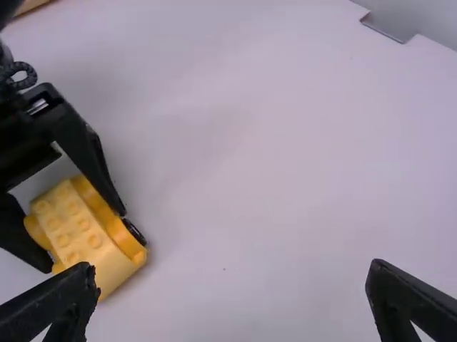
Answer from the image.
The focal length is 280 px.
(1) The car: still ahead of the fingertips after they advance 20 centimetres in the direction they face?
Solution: No
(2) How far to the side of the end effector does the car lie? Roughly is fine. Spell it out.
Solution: Ten centimetres left
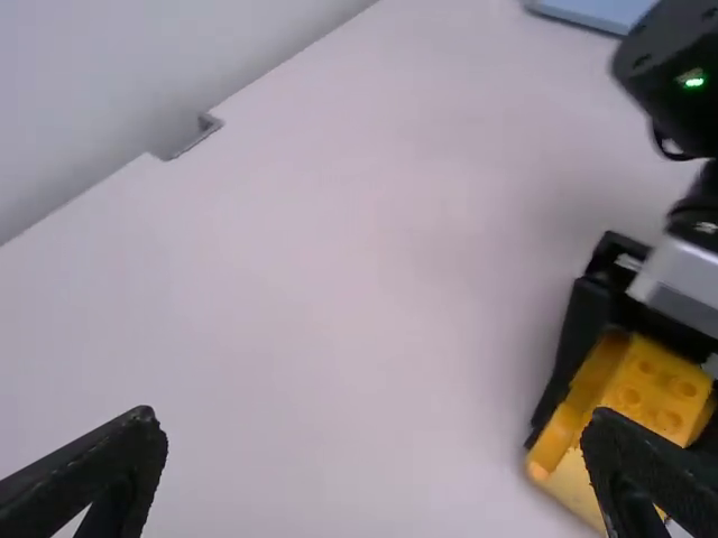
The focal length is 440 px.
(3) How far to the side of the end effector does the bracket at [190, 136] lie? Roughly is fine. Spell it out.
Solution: Seventeen centimetres left
